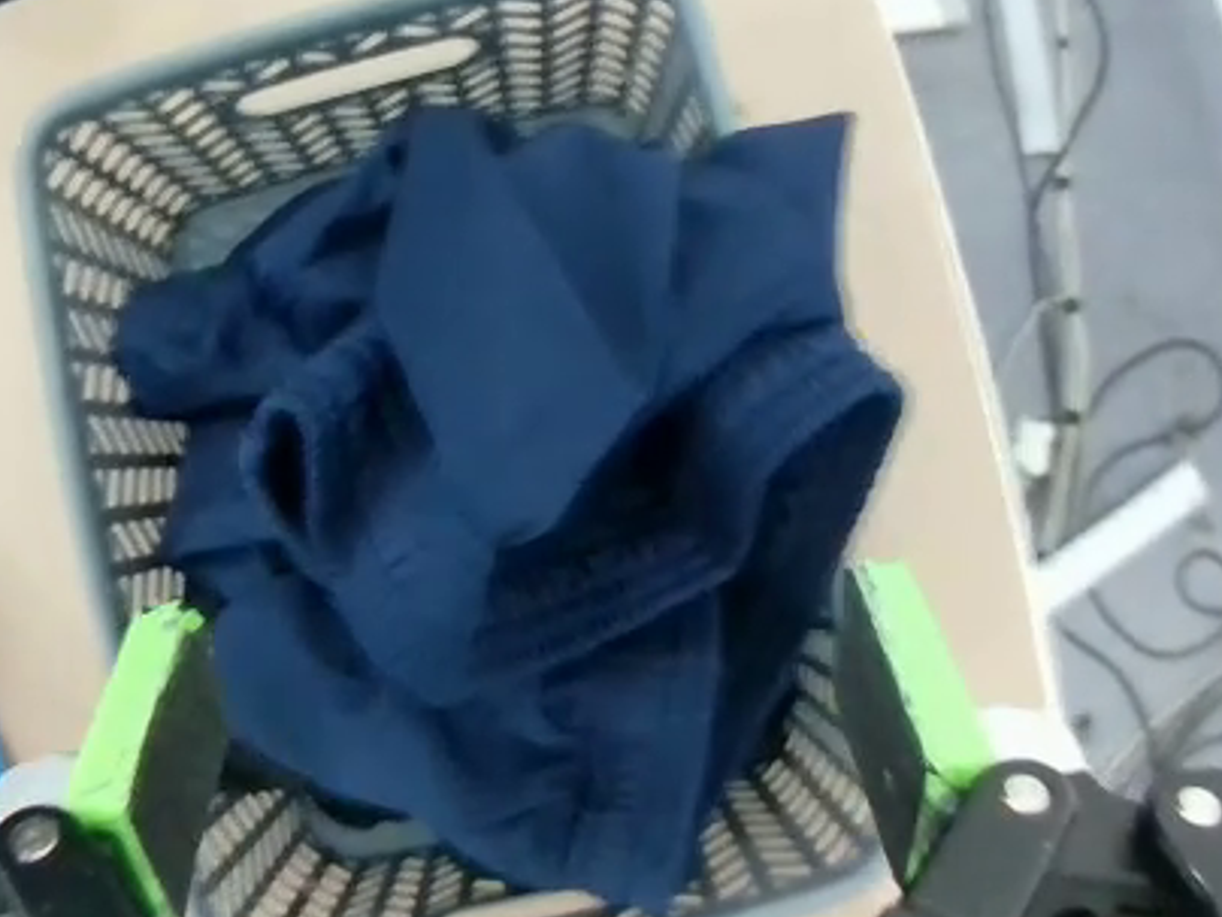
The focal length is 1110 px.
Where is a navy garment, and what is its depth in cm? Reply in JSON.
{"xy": [542, 422], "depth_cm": 23.9}
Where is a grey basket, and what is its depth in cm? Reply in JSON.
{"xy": [161, 164], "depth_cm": 38.6}
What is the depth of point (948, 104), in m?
1.350
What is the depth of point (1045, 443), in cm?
131.2
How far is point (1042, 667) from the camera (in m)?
0.427
